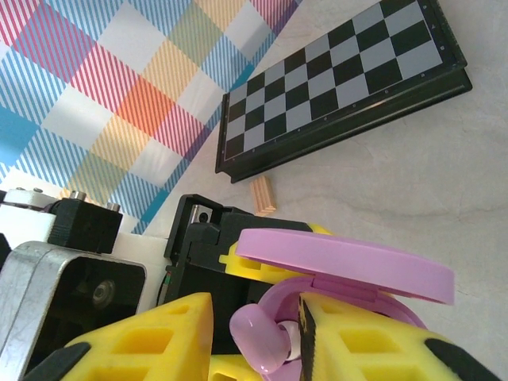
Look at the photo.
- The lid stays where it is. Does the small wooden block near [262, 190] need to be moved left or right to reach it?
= right
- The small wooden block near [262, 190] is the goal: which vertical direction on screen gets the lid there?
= up
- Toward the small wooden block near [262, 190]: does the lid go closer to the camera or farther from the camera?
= farther
